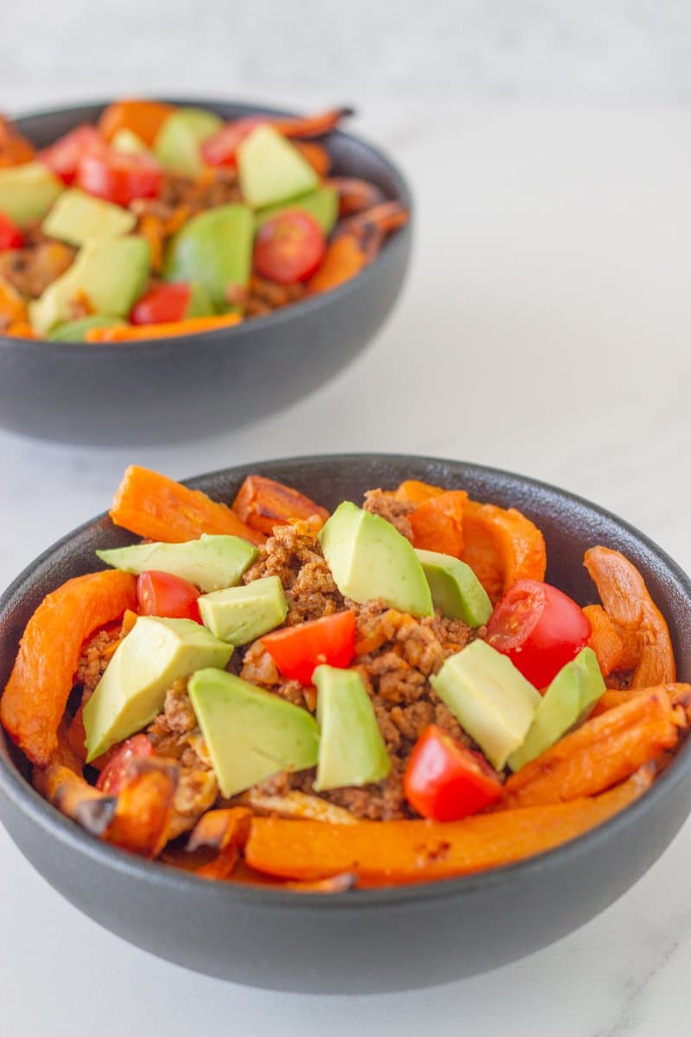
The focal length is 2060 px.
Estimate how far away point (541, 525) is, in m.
0.563
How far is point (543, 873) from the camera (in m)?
0.443
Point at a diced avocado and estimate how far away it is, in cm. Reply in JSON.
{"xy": [187, 560], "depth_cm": 53.4}
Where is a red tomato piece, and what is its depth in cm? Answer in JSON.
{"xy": [538, 629], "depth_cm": 51.5}
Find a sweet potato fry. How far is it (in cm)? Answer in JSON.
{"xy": [427, 839], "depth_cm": 46.0}
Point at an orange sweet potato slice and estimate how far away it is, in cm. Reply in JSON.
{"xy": [172, 510], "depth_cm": 55.3}
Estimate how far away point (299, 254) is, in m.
0.730
